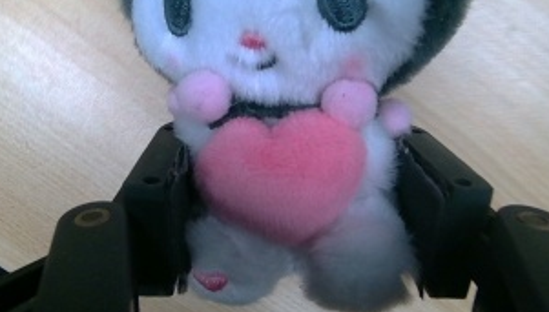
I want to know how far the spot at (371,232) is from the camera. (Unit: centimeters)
8.1
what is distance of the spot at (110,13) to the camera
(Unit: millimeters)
146
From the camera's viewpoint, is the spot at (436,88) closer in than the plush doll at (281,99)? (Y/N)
N
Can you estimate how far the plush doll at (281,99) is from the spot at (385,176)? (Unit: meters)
0.031
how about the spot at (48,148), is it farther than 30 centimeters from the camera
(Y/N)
N
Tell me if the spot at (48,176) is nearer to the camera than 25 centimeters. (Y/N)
Y
